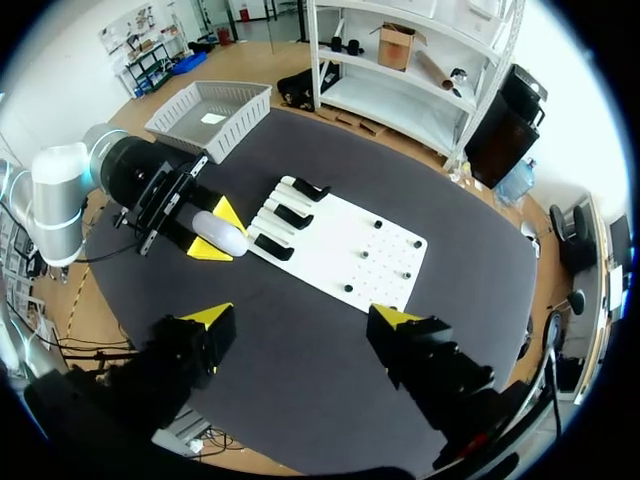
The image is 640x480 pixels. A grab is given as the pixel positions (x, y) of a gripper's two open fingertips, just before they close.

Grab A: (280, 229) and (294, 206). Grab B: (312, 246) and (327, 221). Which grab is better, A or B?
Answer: A

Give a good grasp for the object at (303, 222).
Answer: [[288, 231], [300, 210]]

